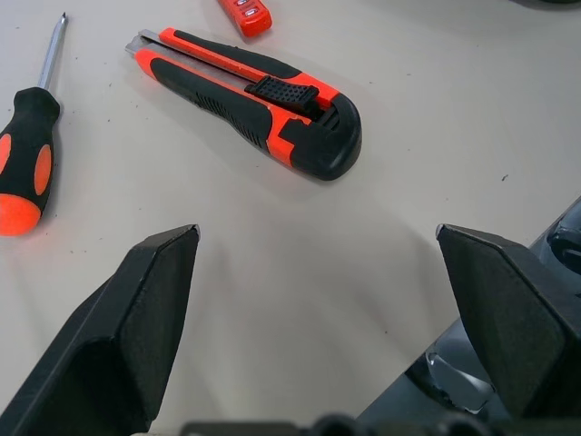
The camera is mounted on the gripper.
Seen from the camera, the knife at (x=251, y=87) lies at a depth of 6.0 in.
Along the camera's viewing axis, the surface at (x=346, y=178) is 5.4 in out.
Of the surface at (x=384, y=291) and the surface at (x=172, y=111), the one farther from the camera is the surface at (x=172, y=111).
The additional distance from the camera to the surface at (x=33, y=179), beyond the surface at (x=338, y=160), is 1.0 in.
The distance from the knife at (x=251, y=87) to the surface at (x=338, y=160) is 2.1 in.
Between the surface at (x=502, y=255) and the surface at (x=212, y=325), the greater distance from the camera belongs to the surface at (x=212, y=325).
